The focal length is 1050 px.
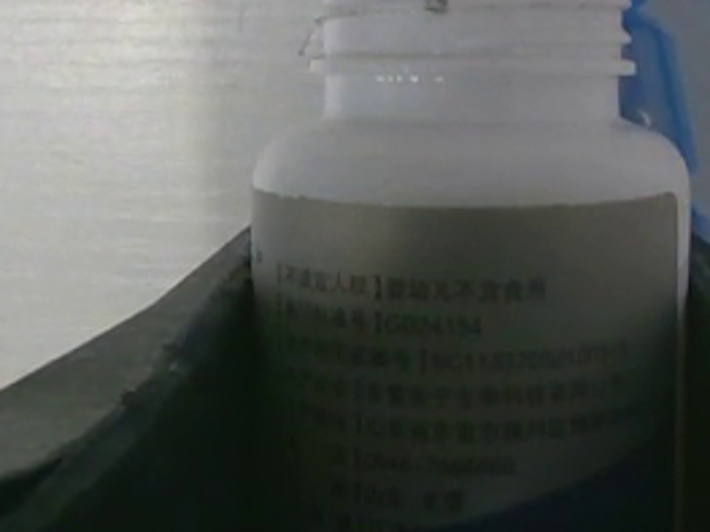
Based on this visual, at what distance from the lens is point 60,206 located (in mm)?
192

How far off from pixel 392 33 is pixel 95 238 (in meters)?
0.10

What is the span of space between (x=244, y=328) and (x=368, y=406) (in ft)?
0.07

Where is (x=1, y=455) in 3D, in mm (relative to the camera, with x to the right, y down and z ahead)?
(-23, 12, 76)

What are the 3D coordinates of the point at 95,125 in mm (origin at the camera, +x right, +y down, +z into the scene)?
(-44, -24, 185)

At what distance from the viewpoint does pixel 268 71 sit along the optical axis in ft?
0.58

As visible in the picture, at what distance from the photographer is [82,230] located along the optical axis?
0.19 meters

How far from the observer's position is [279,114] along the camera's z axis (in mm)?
179

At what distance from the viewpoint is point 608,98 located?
0.356ft

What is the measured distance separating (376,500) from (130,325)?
0.03 meters

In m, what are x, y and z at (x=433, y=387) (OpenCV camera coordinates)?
(0.008, 0.011, 0.102)

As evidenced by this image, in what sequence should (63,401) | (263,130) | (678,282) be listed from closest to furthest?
1. (63,401)
2. (678,282)
3. (263,130)

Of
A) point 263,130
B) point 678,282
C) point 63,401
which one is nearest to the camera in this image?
point 63,401

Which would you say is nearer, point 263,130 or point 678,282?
point 678,282

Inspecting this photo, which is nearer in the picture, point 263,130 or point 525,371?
point 525,371

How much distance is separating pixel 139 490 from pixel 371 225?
0.03m

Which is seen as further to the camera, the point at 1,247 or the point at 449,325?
the point at 1,247

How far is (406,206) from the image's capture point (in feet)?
0.33

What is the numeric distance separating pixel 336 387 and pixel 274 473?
0.62 inches

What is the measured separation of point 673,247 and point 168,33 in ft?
0.33

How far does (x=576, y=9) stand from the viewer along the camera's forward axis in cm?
10.4

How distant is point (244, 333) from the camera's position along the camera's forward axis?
0.390 ft

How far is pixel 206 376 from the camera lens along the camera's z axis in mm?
104
